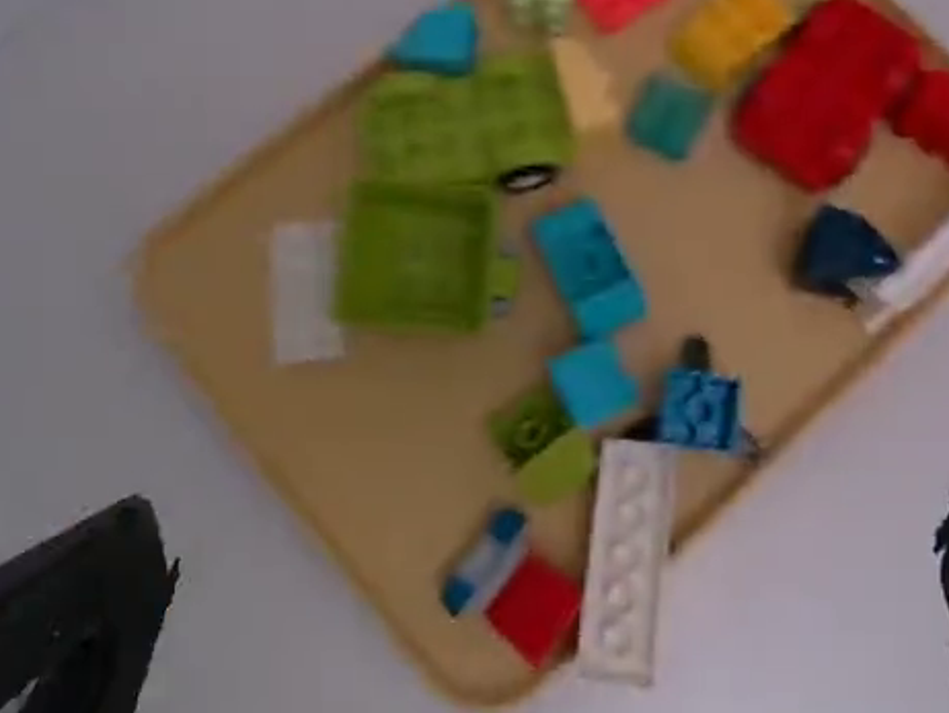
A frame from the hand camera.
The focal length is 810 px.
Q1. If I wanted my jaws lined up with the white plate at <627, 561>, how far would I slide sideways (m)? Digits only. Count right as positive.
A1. +0.030

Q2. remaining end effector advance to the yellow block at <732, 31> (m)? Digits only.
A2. 0.329

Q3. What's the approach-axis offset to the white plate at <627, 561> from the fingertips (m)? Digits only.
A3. 0.171

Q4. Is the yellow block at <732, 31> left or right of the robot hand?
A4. right

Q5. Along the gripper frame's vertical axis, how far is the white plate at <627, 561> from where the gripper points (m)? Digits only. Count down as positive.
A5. +0.191

